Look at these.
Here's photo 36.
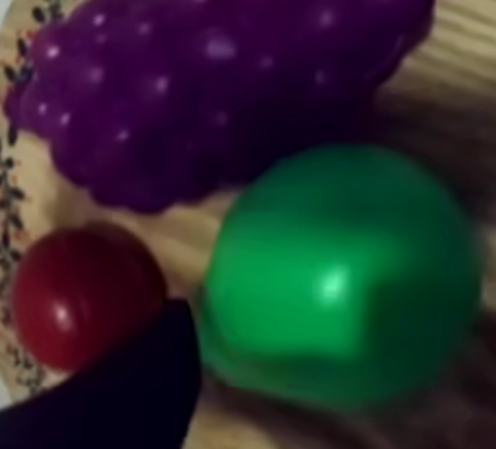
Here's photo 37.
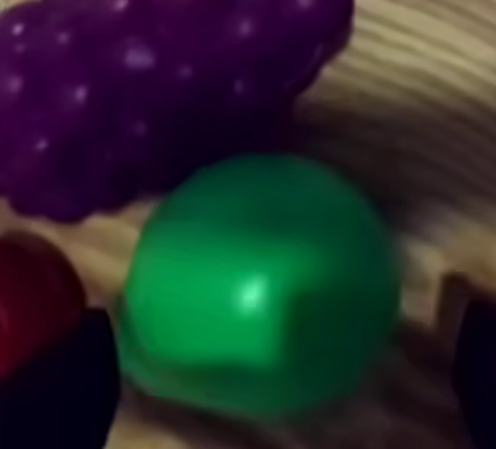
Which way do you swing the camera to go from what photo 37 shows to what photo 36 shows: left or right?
left
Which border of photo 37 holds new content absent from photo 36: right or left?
right
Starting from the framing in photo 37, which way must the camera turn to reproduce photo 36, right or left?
left
